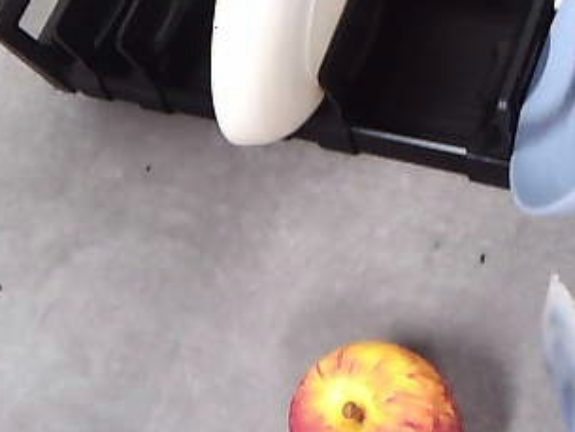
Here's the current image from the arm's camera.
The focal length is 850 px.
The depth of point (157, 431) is 9 centimetres.
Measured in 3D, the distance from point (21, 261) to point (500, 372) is 30 centimetres.
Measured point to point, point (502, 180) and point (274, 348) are 15 centimetres apart.
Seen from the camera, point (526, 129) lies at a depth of 42 centimetres.
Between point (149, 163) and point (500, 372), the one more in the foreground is point (500, 372).
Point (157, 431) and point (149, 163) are 45 centimetres apart.
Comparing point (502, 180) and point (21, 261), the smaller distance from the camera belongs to point (502, 180).
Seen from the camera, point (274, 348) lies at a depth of 45 centimetres.
